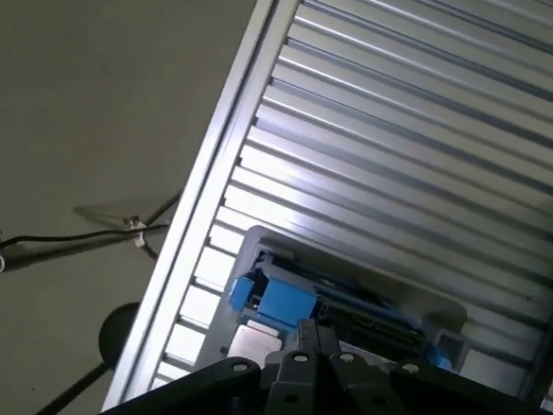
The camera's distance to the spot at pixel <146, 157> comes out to 117 cm.
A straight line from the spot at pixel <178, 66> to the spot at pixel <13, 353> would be 104 cm long.
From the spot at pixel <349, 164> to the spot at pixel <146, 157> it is 95 cm.
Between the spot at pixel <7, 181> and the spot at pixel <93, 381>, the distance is 68 cm.
